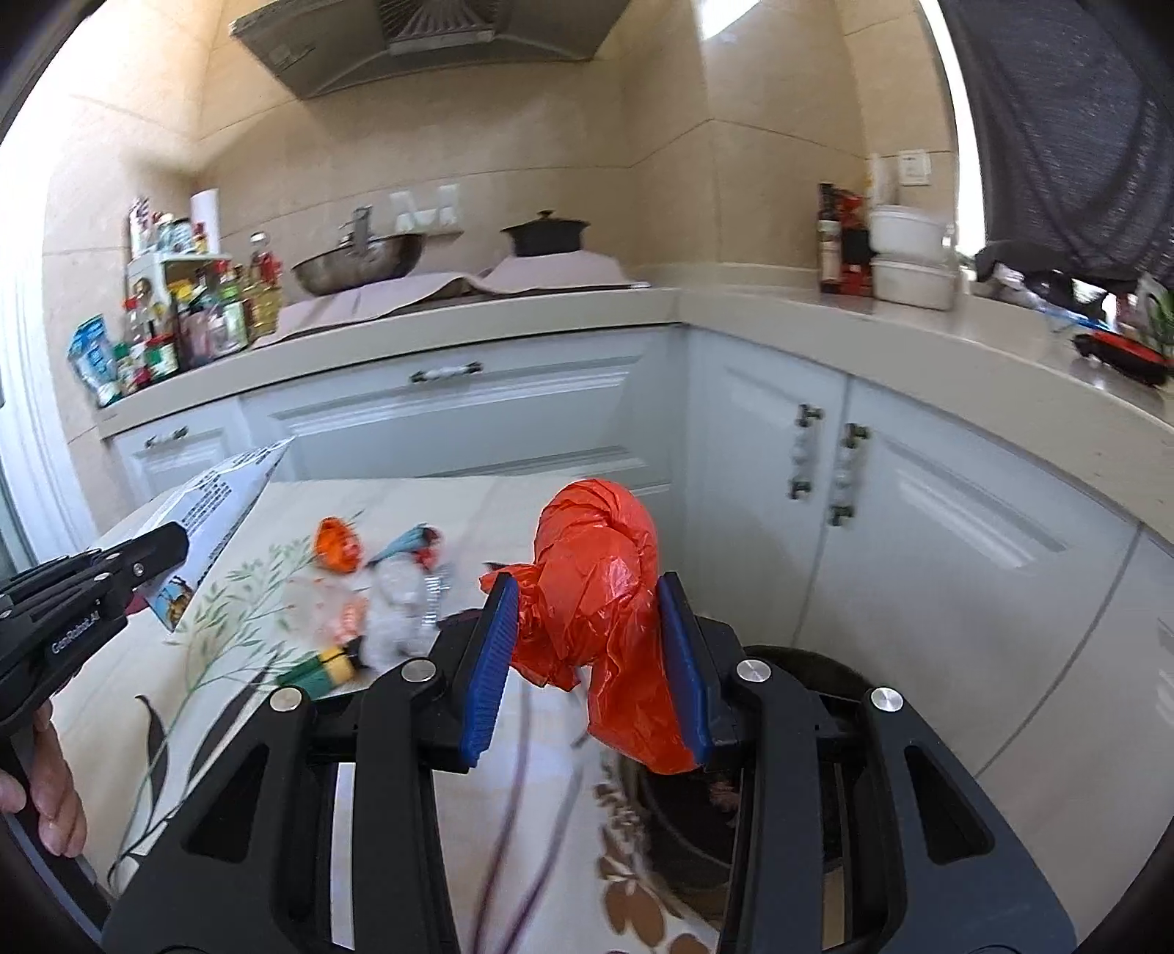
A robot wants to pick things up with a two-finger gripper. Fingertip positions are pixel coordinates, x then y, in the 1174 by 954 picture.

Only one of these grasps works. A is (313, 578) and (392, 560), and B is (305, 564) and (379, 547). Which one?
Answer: B

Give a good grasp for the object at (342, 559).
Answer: [[310, 569], [371, 545]]

